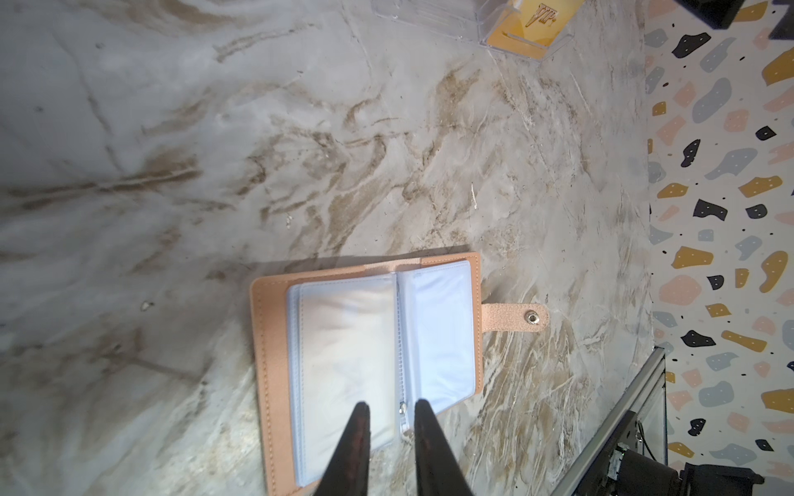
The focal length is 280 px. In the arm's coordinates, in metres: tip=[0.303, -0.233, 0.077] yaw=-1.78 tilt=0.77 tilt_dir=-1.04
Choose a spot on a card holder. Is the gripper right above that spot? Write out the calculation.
Card holder: pixel (271, 343)
Spot straight below the gripper: (321, 370)
Gap right in the image ≈ -0.024 m
Gap up in the image ≈ 0.016 m
Image right, in the arm's axes = (cos(yaw), sin(yaw)) = (cos(-1.78), sin(-1.78)) = (-0.208, -0.978)
Image up, in the arm's axes = (-sin(yaw), cos(yaw)) = (0.978, -0.208)
Move = gap right · image right + gap up · image up = -0.024 · (-0.208, -0.978) + 0.016 · (0.978, -0.208) = (0.021, 0.020) m
Target = tip + move = (0.303, -0.233) + (0.021, 0.020) = (0.324, -0.213) m
Length of the move = √(0.021² + 0.020²) = 0.029 m
Lined up (within 0.02 m)? 0.029 ≥ 0.02, so no
